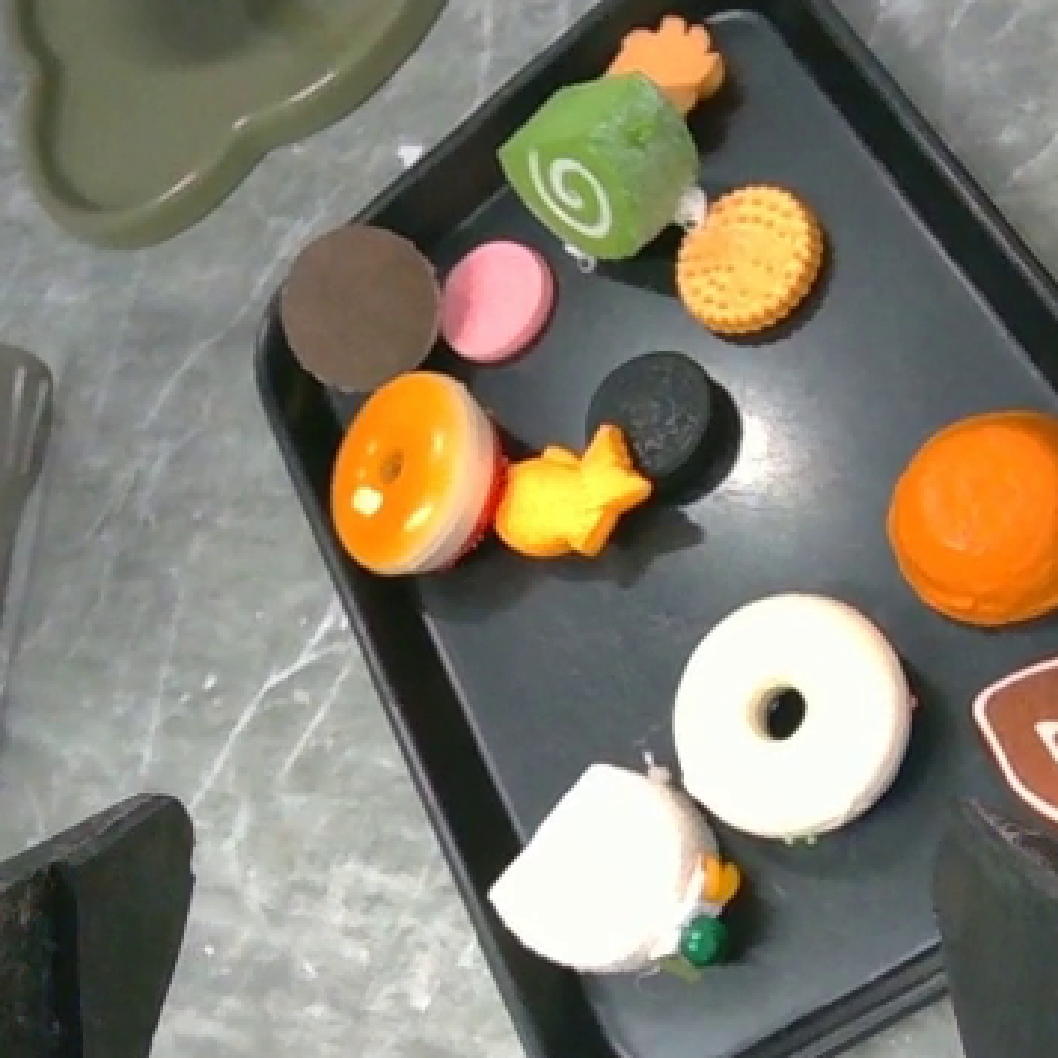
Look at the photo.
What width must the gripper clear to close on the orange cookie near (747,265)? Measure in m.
approximately 0.049m
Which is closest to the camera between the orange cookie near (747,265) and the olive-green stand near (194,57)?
the orange cookie
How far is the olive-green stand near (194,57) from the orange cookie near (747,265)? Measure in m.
approximately 0.316m
